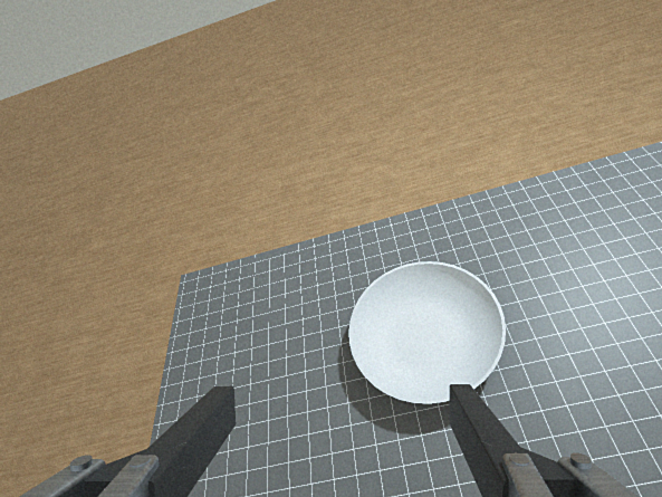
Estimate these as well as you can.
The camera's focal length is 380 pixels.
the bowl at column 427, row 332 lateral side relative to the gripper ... Right
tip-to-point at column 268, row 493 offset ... Left 9 cm, down 20 cm and forward 22 cm
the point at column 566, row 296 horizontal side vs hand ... Right
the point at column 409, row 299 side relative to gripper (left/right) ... Right
